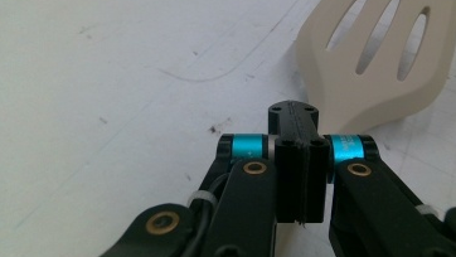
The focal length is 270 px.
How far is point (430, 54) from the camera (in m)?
0.138
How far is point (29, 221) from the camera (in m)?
0.110
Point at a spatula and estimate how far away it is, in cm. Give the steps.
Location: (362, 96)
Opposite edges: (301, 29), (446, 78)
Size in pixels = sqrt((446 - 301)^2 + (78 - 29)^2) = 153 px
True size ≈ 7.8 cm
Distance = focal length * true size / size in pixels = 270 * 7.8 / 153 = 13.8 cm
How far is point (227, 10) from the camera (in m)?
0.199
